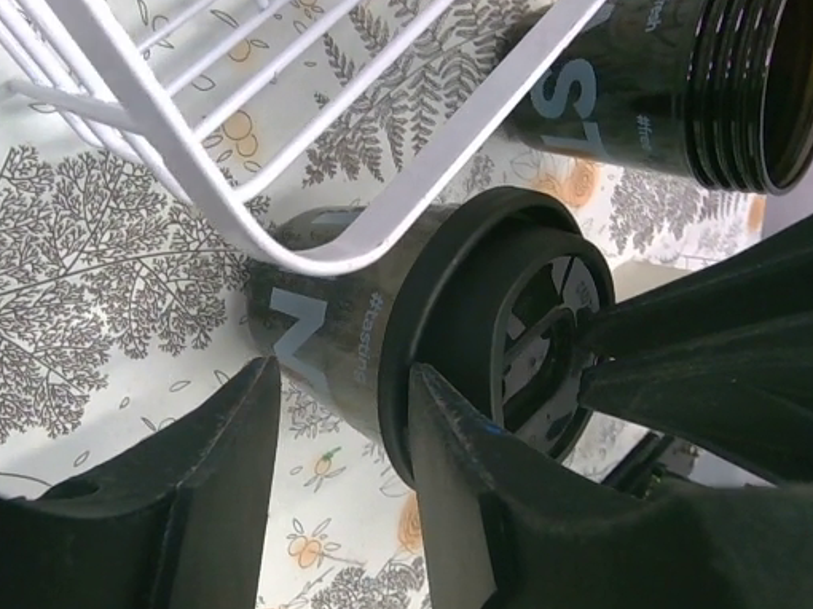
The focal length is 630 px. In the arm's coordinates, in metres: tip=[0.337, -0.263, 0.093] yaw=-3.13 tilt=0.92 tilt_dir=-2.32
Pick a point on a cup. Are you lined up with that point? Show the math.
Cup: pixel (483, 294)
Spot straight below the gripper: (179, 306)
Error right in the picture ≈ 0.023 m
Error up in the picture ≈ 0.021 m
Picture right, in the arm's axes = (cos(yaw), sin(yaw)) = (cos(-3.13), sin(-3.13)) = (-1.000, -0.012)
Picture up, in the arm's axes = (-sin(yaw), cos(yaw)) = (0.012, -1.000)
Move = error right * picture right + error up * picture up = 0.023 * (-1.000, -0.012) + 0.021 * (0.012, -1.000) = (-0.023, -0.021) m
Target = tip + move = (0.337, -0.263) + (-0.023, -0.021) = (0.314, -0.284) m
Distance to move = sqrt((-0.023)^2 + (-0.021)^2) = 0.031 m
Lined up (within 0.02 m)? 0.031 >= 0.02, so no
